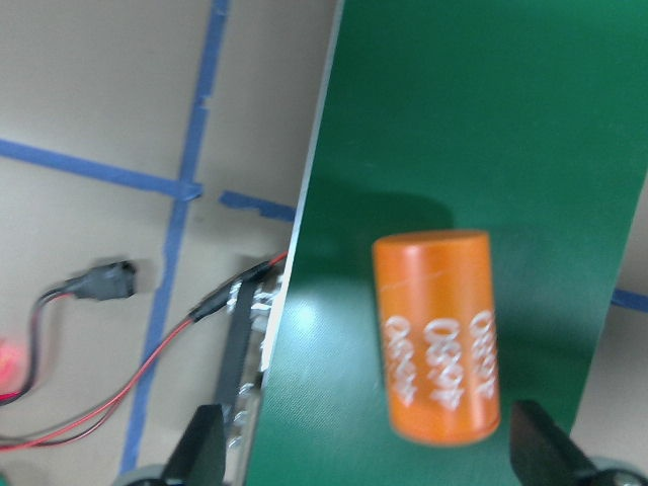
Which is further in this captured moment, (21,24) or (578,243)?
(21,24)

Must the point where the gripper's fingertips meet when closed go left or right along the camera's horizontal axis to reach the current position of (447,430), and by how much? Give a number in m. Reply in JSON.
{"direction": "right", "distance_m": 0.032}

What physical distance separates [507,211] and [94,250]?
0.763 feet

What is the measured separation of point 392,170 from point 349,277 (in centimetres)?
5.1

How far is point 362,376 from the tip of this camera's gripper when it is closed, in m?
0.058

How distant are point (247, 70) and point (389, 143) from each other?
0.372 ft

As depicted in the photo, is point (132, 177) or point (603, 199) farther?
point (132, 177)

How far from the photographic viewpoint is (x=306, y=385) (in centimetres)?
21.8

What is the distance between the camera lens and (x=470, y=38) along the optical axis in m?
0.200

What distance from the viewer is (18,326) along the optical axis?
287 mm

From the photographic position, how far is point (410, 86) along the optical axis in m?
0.202

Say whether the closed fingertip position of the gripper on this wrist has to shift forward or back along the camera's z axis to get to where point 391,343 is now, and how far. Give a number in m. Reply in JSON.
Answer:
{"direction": "forward", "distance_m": 0.025}

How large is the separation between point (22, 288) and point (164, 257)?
0.088m

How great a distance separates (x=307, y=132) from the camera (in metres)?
0.276

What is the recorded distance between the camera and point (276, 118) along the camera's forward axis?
27.5 centimetres

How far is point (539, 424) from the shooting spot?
126mm

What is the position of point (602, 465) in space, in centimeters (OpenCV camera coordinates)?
(17.8, 14.2, 30.2)

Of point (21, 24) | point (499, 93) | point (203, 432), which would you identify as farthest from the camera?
point (21, 24)

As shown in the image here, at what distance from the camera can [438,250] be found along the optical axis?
0.169 meters

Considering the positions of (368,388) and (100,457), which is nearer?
(368,388)

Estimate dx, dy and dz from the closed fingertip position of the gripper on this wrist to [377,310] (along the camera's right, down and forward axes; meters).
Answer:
(0.010, -0.028, 0.054)

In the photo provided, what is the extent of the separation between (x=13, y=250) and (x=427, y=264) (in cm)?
25.0

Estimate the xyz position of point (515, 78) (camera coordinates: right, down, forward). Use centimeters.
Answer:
(8.1, -7.2, 20.2)

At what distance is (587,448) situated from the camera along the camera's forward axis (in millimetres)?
303

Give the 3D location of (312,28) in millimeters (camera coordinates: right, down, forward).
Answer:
(-8, -124, 269)

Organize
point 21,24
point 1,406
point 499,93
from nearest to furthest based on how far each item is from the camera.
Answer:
point 499,93 < point 21,24 < point 1,406

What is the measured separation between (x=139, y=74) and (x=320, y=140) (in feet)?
0.441
